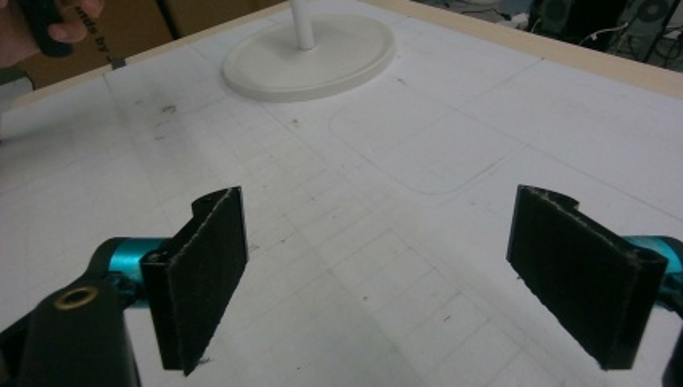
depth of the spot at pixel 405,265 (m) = 0.209
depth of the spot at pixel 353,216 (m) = 0.241
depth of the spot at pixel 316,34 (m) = 0.452
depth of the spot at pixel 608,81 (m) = 0.314
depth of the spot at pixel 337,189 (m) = 0.261
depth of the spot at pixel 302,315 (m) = 0.195
